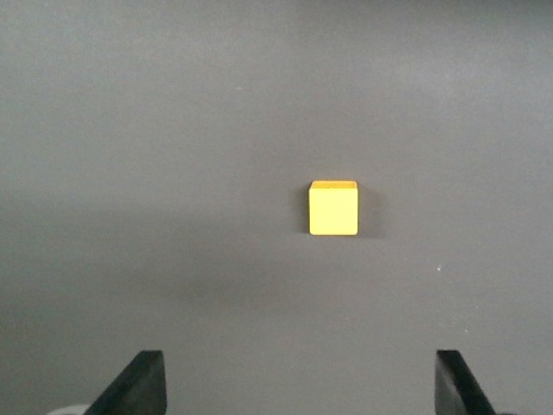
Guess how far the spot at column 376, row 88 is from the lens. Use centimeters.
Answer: 49.4 cm, roughly.
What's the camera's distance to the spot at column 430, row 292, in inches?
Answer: The camera is 21.0 in from the spot at column 430, row 292.
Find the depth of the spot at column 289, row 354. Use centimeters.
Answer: Somewhere near 57.5 cm.
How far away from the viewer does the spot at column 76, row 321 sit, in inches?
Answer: Roughly 23.7 in from the viewpoint.
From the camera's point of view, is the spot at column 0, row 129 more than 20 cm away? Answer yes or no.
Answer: yes
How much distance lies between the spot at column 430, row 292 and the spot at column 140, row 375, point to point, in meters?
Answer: They're about 0.458 m apart.
